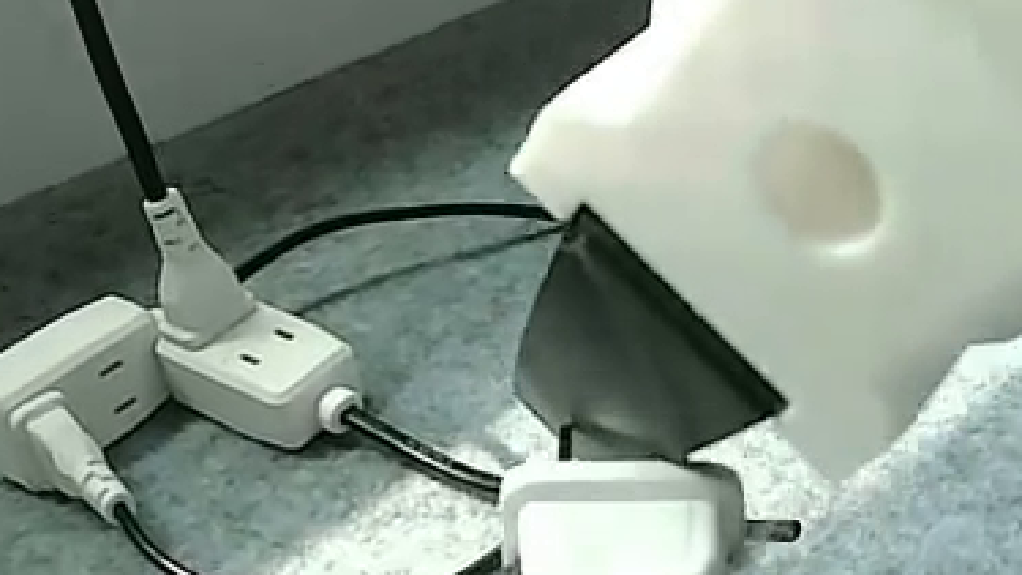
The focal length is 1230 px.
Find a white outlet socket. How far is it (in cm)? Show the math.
Location: (88, 358)
Opposite edges: (37, 333), (104, 445)
Size in the image = √((104 - 37)² + (445 - 333)²) = 131 px
Physical size ≈ 3.6 cm
Distance from the camera = focal length · physical size / size in the image = 1230 · 3.6 / 131 = 33.8 cm
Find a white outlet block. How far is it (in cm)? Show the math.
Location: (260, 380)
Opposite edges: (227, 427), (283, 315)
Size in the image = √((283 - 227)² + (427 - 315)²) = 125 px
Physical size ≈ 3.5 cm
Distance from the camera = focal length · physical size / size in the image = 1230 · 3.5 / 125 = 34.4 cm
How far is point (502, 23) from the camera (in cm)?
58.3
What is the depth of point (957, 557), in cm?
28.7
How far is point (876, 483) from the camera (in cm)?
31.1
